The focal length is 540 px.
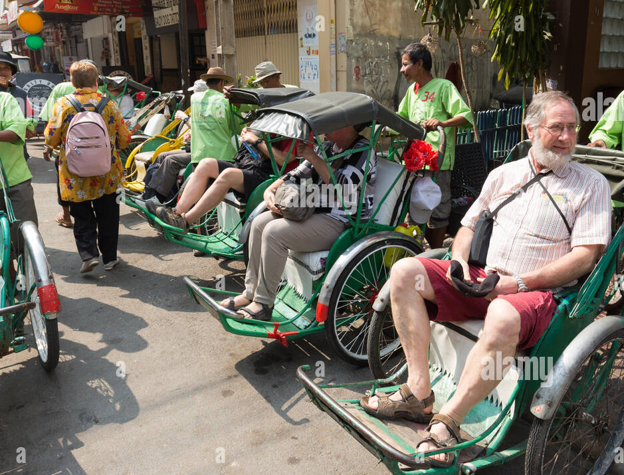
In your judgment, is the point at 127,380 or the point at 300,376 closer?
the point at 300,376

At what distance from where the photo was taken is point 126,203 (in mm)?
5877

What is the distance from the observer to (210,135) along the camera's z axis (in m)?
5.57

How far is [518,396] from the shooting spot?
2384mm

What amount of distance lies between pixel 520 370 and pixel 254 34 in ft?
38.0

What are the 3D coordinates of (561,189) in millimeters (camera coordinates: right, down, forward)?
(1256, -241, 2714)

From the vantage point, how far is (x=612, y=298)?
3025mm

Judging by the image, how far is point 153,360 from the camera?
12.6ft

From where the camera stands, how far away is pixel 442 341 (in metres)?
2.83

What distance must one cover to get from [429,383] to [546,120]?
144 centimetres

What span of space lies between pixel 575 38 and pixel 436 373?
176 inches

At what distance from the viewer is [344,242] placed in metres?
3.67

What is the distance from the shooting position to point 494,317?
2.36m

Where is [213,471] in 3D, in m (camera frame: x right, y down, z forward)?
(-0.49, 1.18, 2.76)

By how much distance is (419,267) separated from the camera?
275 centimetres

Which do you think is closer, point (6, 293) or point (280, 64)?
point (6, 293)

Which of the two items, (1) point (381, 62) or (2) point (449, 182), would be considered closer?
(2) point (449, 182)

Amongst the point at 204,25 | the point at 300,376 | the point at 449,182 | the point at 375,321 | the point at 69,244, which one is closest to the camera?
the point at 300,376

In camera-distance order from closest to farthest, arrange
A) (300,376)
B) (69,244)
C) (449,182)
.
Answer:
(300,376), (449,182), (69,244)

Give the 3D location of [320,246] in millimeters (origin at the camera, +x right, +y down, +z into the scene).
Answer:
(60, 62, 3677)

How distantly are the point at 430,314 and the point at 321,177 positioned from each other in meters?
1.37

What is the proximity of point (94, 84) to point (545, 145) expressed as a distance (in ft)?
13.5

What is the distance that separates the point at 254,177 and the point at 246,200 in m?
0.23
